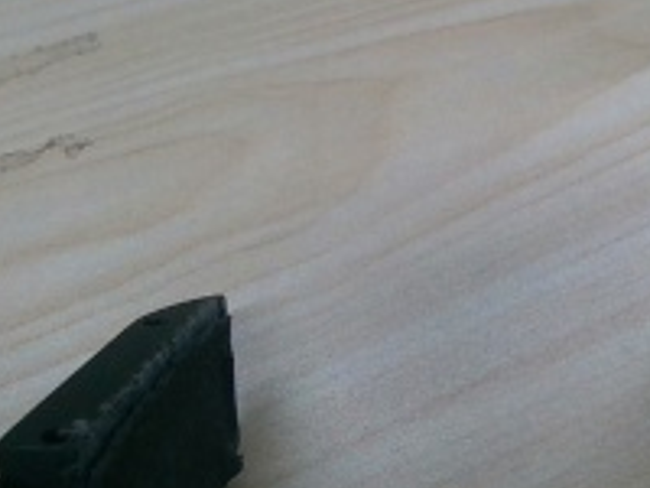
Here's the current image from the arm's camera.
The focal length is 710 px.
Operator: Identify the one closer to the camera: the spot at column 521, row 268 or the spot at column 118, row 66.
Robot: The spot at column 521, row 268.
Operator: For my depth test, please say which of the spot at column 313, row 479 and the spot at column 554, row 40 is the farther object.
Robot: The spot at column 554, row 40.
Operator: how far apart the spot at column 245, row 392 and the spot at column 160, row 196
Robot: ~0.04 m.
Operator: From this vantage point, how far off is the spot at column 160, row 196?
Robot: ~0.14 m.
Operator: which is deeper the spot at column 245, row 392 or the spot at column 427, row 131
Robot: The spot at column 427, row 131.
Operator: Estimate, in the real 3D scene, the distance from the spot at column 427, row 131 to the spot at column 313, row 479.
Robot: ~0.07 m.
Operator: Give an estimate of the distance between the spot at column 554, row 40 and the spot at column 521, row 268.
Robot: ~0.06 m.
